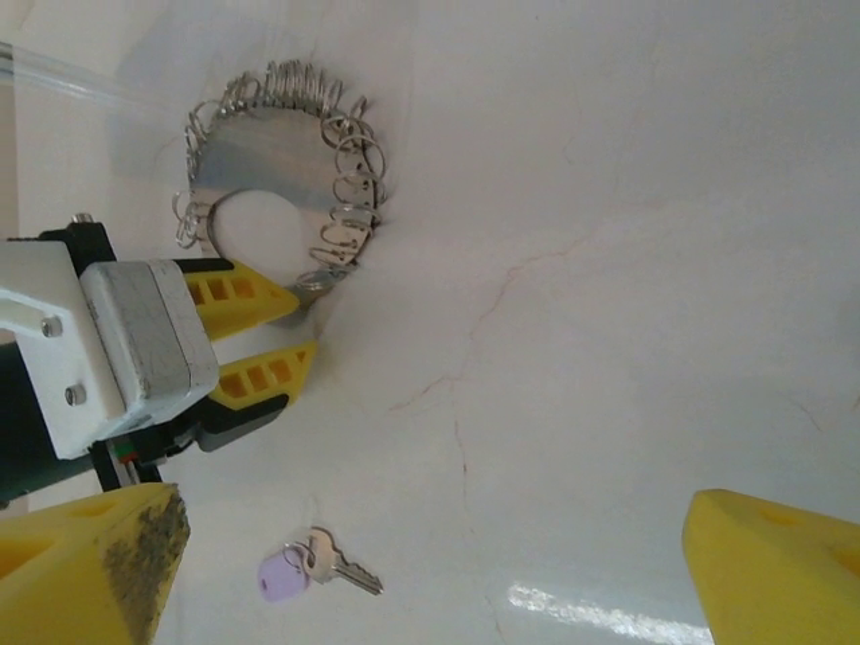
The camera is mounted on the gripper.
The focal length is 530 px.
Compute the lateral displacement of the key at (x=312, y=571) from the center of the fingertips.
5.9 centimetres left to line up with the key at (x=312, y=571).
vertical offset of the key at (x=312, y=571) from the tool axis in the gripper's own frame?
The gripper's vertical error to the key at (x=312, y=571), expressed in its own frame, is 15.5 centimetres down.
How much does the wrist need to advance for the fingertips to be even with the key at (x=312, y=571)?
The key at (x=312, y=571) is 10.8 centimetres ahead.
